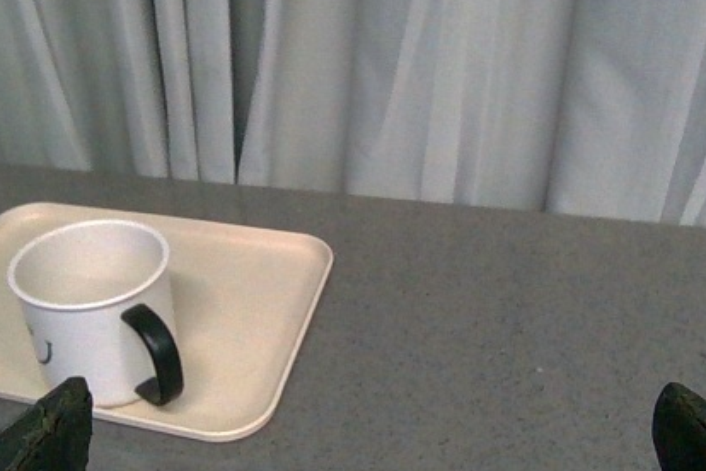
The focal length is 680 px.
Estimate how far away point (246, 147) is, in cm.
67.7
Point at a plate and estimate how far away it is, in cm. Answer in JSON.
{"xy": [258, 292], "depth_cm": 53.3}
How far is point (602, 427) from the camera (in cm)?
41.2
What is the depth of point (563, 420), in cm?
41.8
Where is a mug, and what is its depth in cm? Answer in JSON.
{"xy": [96, 309], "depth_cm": 38.1}
